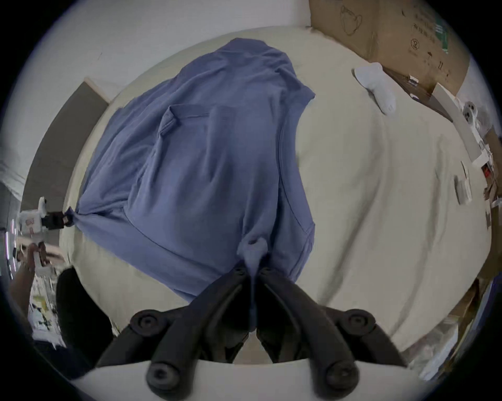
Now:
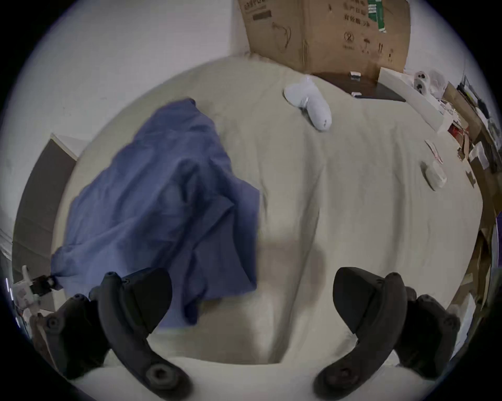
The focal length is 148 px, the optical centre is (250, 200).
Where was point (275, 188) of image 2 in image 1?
[347, 147]
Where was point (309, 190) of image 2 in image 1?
[373, 157]
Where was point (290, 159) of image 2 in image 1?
[359, 128]
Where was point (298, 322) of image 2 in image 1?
[347, 275]
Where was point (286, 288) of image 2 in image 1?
[345, 237]
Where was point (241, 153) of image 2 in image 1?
[316, 109]
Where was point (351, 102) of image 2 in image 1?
[409, 101]
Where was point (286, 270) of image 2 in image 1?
[348, 219]
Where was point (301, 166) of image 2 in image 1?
[368, 136]
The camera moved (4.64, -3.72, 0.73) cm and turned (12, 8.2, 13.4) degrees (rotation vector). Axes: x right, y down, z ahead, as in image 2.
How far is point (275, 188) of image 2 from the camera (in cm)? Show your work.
Same point in image 1: (347, 147)
Lens distortion: too large to triangulate
Depth by eye ≈ 15.4 cm
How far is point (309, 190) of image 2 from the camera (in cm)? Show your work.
Same point in image 1: (373, 157)
Lens distortion: too large to triangulate
Depth by eye ≈ 14.6 cm
